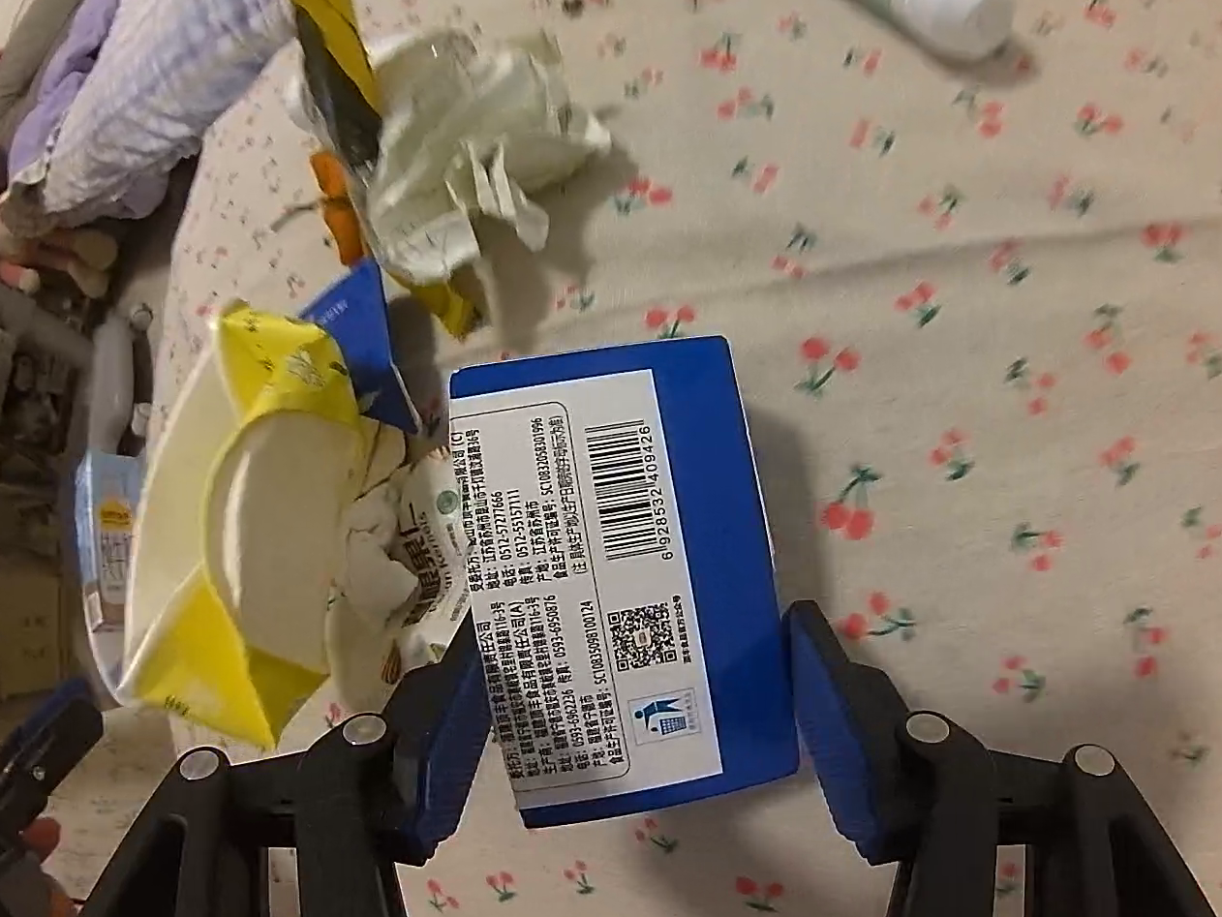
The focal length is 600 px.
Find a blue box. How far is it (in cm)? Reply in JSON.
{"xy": [619, 548], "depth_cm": 10.6}
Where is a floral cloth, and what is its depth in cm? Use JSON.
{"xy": [1076, 355], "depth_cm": 12.4}
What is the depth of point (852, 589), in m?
0.136
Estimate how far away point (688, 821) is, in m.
0.140
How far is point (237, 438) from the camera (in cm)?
12.1
